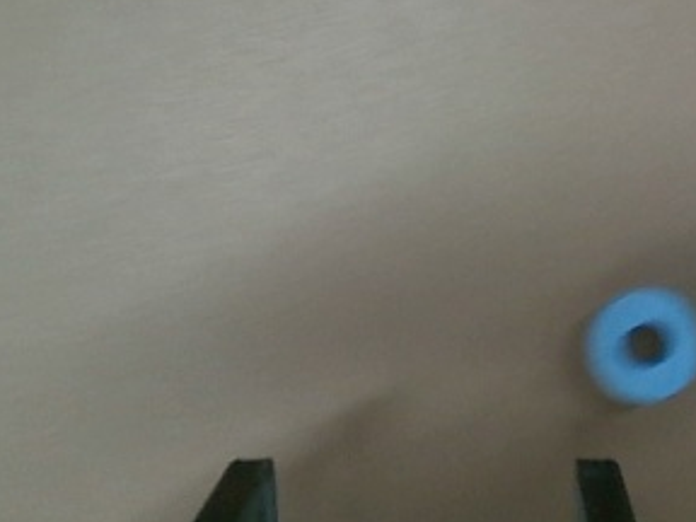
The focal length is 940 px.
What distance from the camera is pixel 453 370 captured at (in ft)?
0.71

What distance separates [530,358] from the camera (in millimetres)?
216

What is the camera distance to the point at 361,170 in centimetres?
21.5

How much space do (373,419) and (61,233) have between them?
0.267 ft

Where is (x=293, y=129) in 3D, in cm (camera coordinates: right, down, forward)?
(-1.2, -3.0, 21.5)

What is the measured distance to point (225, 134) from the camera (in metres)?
0.22

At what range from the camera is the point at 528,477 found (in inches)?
8.61

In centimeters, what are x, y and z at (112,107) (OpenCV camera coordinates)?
(-5.2, -3.5, 21.8)

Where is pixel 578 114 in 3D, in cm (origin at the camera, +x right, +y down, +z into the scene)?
(5.3, -3.4, 21.1)

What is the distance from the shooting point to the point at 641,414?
216 mm

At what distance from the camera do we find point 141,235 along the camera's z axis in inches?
8.64

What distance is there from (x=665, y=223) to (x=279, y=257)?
0.294 feet

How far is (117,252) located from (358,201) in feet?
0.18

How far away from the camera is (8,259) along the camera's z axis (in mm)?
222

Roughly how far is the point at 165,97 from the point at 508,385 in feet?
0.33

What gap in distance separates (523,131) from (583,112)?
1.5 centimetres

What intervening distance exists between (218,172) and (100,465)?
7.0 centimetres

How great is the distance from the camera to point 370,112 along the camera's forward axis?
214 mm
